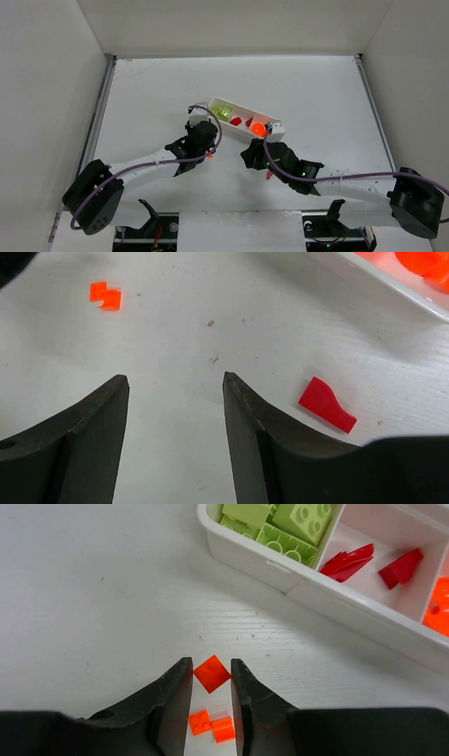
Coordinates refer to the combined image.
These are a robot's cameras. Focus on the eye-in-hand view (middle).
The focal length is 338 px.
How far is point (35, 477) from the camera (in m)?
0.059
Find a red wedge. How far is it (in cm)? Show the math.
Position in the image: (328, 405)
Edge pixels: (305, 390), (356, 422)
Apparent span = sqrt((356 - 305)^2 + (422 - 390)^2) = 60 px
True span ≈ 3.3 cm
Distance from the camera = focal length * true span / apparent span = 338 * 3.3 / 60 = 18.6 cm
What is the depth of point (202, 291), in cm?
25.6
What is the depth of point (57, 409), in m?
0.299
